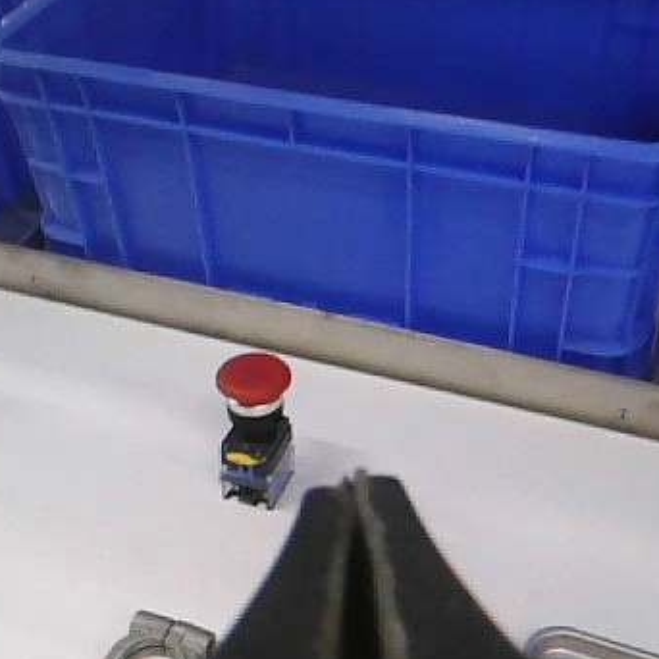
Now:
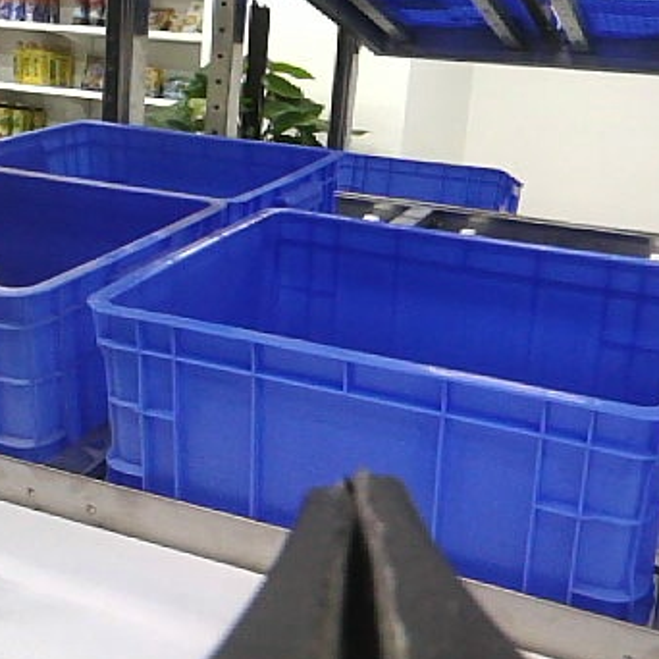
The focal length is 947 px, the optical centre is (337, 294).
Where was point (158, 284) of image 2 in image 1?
[66, 8]
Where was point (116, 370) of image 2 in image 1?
[28, 127]
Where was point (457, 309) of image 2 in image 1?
out of view
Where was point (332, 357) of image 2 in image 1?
[274, 105]
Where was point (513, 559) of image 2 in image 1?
[497, 317]
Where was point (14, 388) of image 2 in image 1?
out of view
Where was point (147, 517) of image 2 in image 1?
[96, 287]
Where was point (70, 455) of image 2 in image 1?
[4, 222]
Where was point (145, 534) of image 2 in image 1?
[98, 304]
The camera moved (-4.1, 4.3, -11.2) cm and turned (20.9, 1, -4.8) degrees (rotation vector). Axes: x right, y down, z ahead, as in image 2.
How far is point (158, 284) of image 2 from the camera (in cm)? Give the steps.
In image 1: (66, 8)
Lens distortion: small
Corrected for the turn = (66, 8) rotated by (-20.9, -1, 4.8) degrees = (70, 340)
Disparity in x = 70 - 158 = -88 px
Pixels from centre = 70 - 337 = -267 px
Depth = (focal length * move right - pixels from centre * move ahead) / disparity = (947 * (-4.1) - (-267) * (-11.2)) / (-88) = (-3882.7 - 2990.4) / (-88) = -6873.1 / (-88) = 78.1 cm
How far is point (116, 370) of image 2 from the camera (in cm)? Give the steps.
In image 1: (28, 127)
Lens distortion: small
Corrected for the turn = (28, 127) rotated by (-20.9, -1, 4.8) degrees = (11, 450)
Disparity in x = 11 - 116 = -105 px
Pixels from centre = 11 - 337 = -326 px
Depth = (focal length * move right - pixels from centre * move ahead) / disparity = (947 * (-4.1) - (-326) * (-11.2)) / (-105) = (-3882.7 - 3651.2) / (-105) = -7533.9 / (-105) = 71.8 cm
